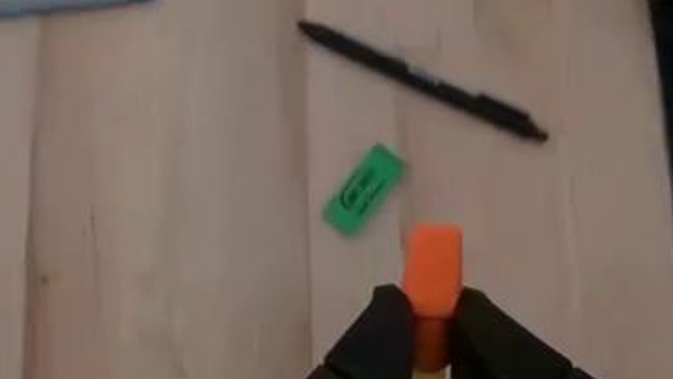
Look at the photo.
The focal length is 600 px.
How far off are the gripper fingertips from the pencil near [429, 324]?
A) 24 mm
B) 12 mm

B)

